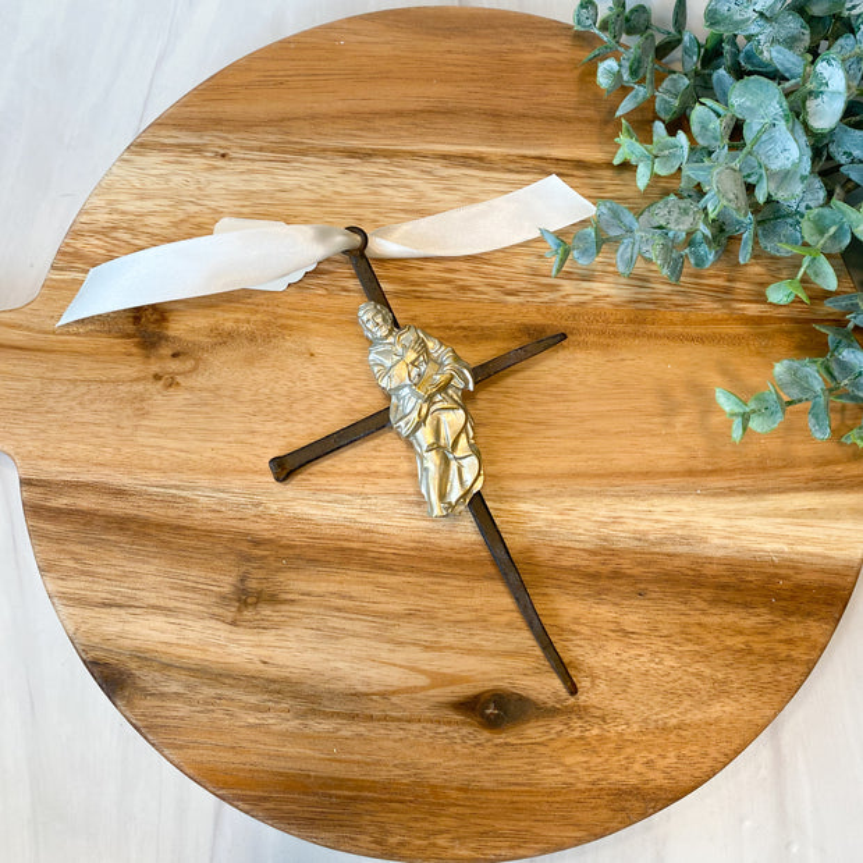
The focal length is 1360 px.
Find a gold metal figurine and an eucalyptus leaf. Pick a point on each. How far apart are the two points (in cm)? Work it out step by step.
Gold metal figurine: pixel (428, 405), depth: about 44.4 cm
Eucalyptus leaf: pixel (826, 93), depth: about 40.6 cm
Offset across the image: about 15.1 cm
Depth offset = 44.4 - 40.6 = 3.8 cm
Straight-line distance = sqrt(offset across the image^2 + depth offset^2) = sqrt(15.1^2 + 3.8^2) = 15.6 cm
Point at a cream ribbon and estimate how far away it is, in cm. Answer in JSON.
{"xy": [312, 245], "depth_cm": 46.2}
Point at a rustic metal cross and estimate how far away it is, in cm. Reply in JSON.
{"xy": [475, 503], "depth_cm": 44.4}
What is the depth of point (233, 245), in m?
0.460
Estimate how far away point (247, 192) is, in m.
0.484
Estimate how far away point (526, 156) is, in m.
0.494
